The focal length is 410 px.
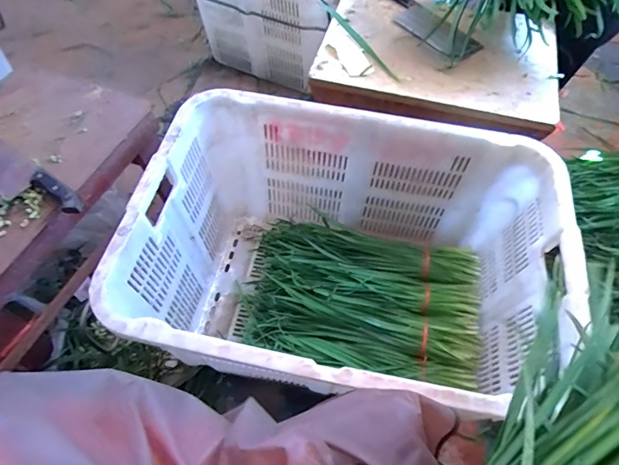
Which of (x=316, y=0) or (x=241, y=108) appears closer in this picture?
(x=241, y=108)

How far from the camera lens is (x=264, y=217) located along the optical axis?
40.39 inches

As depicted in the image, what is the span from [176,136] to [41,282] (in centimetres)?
45.6

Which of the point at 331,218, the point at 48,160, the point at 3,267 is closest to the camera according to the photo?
the point at 3,267

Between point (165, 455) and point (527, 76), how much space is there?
0.839 metres

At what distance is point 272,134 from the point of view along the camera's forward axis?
0.818 meters

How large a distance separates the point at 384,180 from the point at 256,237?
0.335 m

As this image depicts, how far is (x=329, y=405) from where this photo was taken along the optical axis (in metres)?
0.476

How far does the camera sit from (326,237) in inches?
36.18

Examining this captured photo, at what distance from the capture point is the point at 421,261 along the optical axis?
0.891 m

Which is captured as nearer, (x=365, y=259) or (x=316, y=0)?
(x=365, y=259)

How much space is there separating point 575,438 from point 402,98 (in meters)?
0.642

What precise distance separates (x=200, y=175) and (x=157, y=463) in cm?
60.1

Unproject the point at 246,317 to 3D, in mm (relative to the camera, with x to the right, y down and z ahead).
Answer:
(-139, 186, 901)

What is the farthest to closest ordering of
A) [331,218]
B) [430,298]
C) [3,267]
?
[331,218]
[430,298]
[3,267]

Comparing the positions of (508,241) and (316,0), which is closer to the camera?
(508,241)

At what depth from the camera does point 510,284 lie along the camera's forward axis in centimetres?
75.7

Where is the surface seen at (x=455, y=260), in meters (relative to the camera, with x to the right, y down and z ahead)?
(0.314, 0.061, 0.883)

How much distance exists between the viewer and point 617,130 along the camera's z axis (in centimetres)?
120.9

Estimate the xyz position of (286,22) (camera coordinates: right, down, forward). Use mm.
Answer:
(-62, -566, 1105)

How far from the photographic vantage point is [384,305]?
0.835m

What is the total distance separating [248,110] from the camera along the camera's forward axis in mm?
768

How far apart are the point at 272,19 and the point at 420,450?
3.571 ft
